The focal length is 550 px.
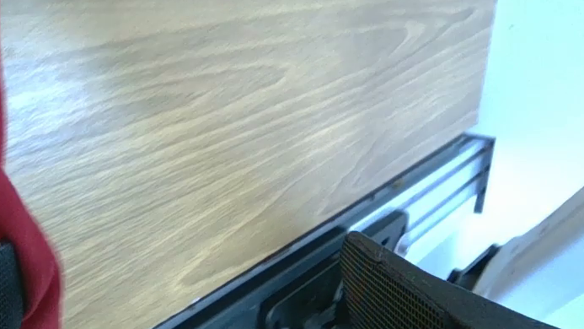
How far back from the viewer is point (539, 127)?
0.629 metres

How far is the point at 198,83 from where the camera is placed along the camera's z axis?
0.255m

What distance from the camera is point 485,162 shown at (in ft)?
2.184

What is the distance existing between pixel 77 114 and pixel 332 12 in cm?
18.3

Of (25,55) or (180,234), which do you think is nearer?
(25,55)

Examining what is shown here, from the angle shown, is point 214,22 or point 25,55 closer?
point 25,55

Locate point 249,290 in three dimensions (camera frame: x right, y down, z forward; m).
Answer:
(-0.027, 0.077, 0.335)

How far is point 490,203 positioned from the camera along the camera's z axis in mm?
699

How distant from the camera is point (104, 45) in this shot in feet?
0.677

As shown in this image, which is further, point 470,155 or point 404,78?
point 470,155

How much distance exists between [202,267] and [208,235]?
1.8 cm

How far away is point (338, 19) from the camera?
34.2 centimetres

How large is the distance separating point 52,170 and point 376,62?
10.18 inches

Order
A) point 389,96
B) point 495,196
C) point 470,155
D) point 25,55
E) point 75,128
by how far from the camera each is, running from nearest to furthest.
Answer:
point 25,55, point 75,128, point 389,96, point 470,155, point 495,196

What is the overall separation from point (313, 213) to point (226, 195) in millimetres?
101

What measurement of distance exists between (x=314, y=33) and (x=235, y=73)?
0.071 m

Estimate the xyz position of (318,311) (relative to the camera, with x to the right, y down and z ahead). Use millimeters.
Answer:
(17, 105, 396)

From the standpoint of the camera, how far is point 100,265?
231 mm

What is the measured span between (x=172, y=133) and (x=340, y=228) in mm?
202

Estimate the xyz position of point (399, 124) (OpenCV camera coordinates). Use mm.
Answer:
(83, -32, 455)

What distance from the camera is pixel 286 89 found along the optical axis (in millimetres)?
315

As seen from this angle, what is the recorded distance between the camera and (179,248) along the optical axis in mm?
272

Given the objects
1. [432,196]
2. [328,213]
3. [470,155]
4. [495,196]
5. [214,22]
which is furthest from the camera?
[495,196]
